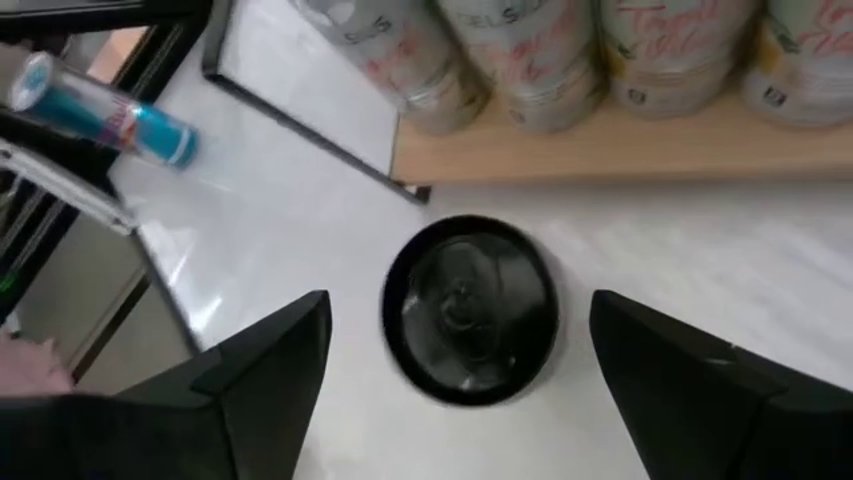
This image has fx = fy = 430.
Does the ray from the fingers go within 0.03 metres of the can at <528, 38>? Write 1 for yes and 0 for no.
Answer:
0
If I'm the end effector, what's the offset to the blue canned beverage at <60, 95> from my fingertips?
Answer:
Left: 0.303 metres, up: 0.042 metres and forward: 0.262 metres
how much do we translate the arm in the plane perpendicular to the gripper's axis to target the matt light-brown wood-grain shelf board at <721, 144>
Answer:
Right: 0.131 metres and up: 0.025 metres
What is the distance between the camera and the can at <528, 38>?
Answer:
0.163 metres
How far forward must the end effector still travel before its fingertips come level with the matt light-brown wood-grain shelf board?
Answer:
0.112 metres
